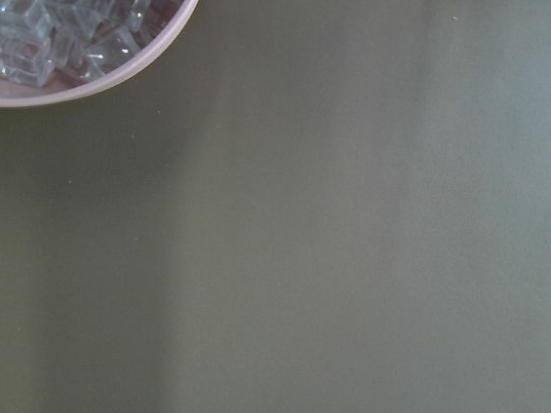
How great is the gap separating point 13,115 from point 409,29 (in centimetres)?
27.2

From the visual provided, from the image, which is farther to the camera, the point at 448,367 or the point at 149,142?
the point at 448,367

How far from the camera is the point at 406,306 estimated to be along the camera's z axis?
325mm

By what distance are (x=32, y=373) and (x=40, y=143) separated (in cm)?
15.9

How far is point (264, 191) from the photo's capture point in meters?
0.31

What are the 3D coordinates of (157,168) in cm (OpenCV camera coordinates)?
(-8.0, -2.6, 30.8)

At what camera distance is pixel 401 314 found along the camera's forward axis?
0.33 m

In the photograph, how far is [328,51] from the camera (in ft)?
1.01

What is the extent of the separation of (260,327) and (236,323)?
0.058 feet

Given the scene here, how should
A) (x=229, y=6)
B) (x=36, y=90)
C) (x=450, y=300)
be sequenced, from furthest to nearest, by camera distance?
1. (x=450, y=300)
2. (x=229, y=6)
3. (x=36, y=90)

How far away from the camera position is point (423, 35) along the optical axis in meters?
0.31

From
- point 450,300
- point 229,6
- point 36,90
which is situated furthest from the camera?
point 450,300

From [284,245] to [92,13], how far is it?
0.18 meters

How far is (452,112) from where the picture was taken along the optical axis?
315 millimetres

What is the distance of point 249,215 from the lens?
31.4cm

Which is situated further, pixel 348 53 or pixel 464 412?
pixel 464 412

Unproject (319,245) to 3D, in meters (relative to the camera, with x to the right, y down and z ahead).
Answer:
(0.031, 0.028, 0.319)

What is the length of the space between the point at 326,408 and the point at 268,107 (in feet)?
0.72

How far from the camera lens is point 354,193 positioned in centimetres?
31.6

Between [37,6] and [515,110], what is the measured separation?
30.7 centimetres

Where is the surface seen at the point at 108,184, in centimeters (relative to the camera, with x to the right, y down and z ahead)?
(-11.3, -1.5, 30.8)

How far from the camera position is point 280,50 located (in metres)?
0.30
